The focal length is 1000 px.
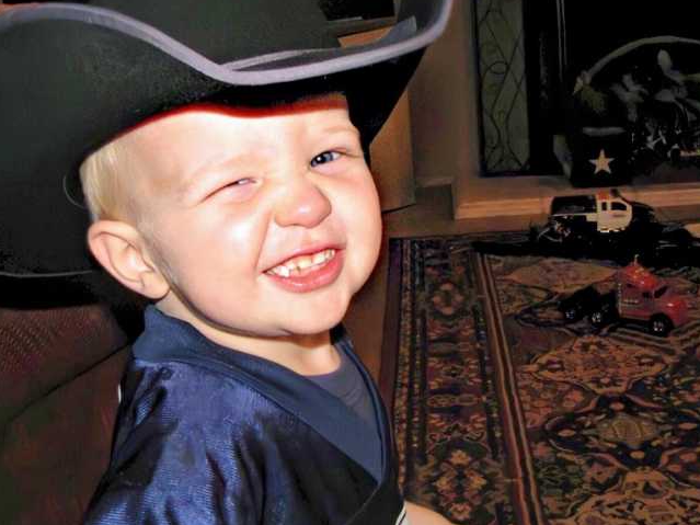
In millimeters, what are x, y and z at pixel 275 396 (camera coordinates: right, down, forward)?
(-60, 107, 801)

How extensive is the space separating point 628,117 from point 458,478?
88.9 inches

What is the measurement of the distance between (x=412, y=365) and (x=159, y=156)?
1.75m

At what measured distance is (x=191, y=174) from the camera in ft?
2.38

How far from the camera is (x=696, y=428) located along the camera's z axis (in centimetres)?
205

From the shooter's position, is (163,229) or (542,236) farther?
(542,236)

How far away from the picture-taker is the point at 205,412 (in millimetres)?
754

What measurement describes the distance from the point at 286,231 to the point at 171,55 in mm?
181

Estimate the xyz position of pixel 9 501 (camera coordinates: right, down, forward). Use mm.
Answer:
(-319, 224, 927)

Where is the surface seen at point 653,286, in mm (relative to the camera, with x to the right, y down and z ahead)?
(756, 59, 2540)

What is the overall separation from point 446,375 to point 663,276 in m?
0.92

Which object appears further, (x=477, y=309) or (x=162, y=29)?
(x=477, y=309)

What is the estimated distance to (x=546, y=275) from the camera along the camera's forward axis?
9.83 feet

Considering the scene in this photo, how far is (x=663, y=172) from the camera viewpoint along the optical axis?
12.6 ft

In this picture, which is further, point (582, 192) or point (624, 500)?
point (582, 192)

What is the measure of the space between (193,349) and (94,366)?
41 centimetres

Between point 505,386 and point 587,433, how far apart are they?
0.88 feet

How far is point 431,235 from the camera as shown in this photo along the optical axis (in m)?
3.64

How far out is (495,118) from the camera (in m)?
3.93

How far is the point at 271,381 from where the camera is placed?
0.81 meters

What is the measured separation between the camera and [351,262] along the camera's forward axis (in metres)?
0.80

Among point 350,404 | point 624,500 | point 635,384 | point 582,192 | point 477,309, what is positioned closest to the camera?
point 350,404

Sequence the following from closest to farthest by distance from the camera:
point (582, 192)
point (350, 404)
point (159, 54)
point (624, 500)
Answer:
1. point (159, 54)
2. point (350, 404)
3. point (624, 500)
4. point (582, 192)
